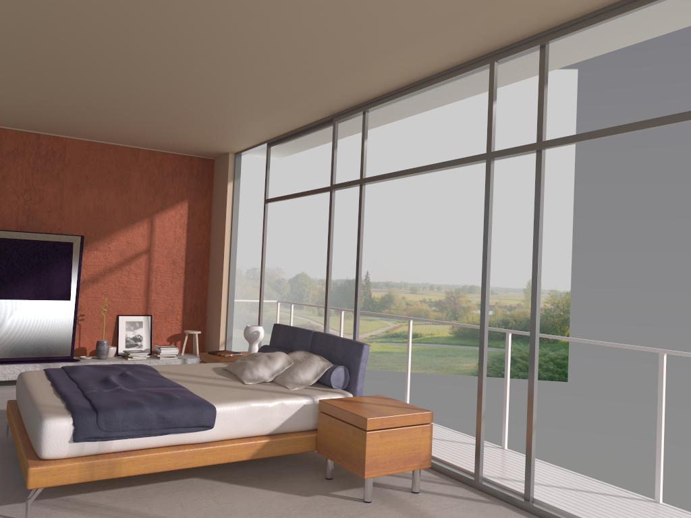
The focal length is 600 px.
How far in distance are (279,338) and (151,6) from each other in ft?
10.9

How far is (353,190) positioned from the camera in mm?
25332

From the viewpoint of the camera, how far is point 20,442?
12.8 ft

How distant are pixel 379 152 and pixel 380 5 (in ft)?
71.5

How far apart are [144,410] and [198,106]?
3457mm

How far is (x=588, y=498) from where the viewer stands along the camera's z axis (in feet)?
13.0

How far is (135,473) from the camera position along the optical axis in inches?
147

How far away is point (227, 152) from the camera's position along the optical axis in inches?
331

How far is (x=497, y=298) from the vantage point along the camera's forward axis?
24.4 metres

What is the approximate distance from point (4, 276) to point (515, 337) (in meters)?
20.6

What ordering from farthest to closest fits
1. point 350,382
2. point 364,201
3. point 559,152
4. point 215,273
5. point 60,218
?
point 559,152 > point 215,273 > point 60,218 > point 364,201 > point 350,382

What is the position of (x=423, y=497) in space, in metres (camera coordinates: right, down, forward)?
(0.53, 1.62, 4.07)

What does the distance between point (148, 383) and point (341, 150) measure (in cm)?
2167

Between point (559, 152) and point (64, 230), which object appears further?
point (559, 152)

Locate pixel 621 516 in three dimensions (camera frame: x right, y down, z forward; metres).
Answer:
(1.69, 1.58, 3.67)

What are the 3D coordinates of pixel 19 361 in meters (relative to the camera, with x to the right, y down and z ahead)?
(-3.90, 1.23, 7.17)

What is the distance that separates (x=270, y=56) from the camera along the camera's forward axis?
466 cm

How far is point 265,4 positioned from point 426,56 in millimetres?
1338

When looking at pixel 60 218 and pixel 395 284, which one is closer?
pixel 60 218

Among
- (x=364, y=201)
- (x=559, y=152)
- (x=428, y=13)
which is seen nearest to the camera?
(x=428, y=13)

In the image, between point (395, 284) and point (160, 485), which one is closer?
point (160, 485)

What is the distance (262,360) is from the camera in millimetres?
5124

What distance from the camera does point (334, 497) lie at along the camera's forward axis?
3.99 metres
